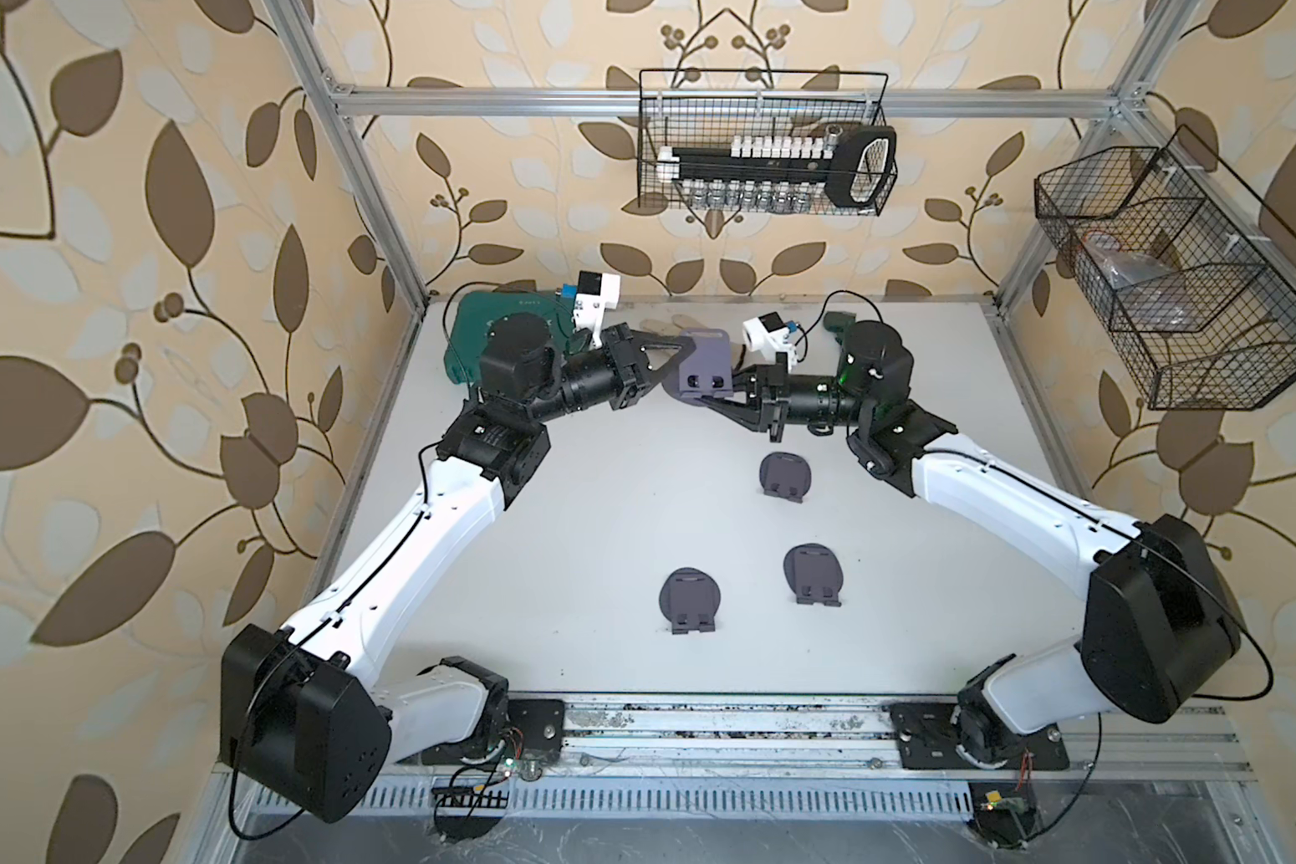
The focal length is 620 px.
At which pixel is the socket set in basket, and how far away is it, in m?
(851, 166), 0.840 m
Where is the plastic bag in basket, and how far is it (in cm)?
(1151, 293), 71.3 cm
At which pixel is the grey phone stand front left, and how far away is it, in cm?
(689, 599), 85.5 cm
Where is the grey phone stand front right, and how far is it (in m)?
(812, 571), 0.880 m
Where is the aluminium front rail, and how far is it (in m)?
(596, 739), 0.771 m
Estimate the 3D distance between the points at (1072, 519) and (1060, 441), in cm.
69.3
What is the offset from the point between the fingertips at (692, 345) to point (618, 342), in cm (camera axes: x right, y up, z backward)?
-7.6, 0.2, 6.9
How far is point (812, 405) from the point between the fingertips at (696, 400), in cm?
13.0
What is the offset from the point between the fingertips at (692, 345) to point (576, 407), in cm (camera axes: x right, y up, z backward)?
-11.9, -6.4, 5.7
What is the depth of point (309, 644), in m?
0.412
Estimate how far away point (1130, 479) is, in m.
0.942
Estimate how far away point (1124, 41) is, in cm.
87.3
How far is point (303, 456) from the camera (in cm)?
90.7
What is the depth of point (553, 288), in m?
1.237
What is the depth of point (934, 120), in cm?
97.2
